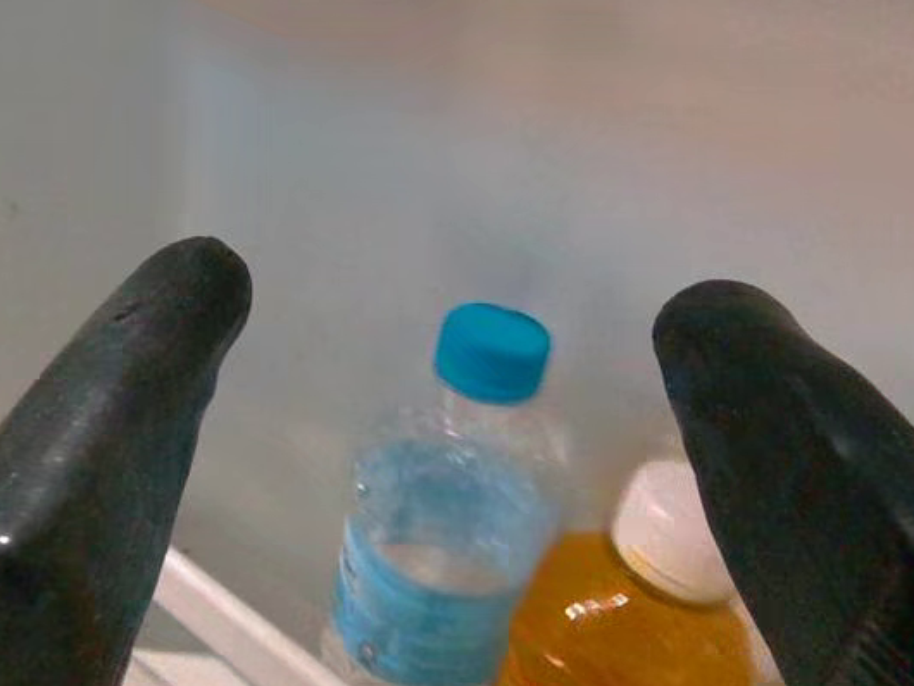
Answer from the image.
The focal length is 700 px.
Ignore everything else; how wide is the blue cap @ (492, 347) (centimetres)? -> I'd estimate 2.6 centimetres.
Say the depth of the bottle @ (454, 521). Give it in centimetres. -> Close to 17.2 centimetres.
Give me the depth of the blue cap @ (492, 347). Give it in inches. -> 6.2 inches from the camera.
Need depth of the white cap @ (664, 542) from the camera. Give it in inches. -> Roughly 5.5 inches from the viewpoint.
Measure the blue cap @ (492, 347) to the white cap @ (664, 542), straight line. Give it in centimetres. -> Best guess: 5.3 centimetres.
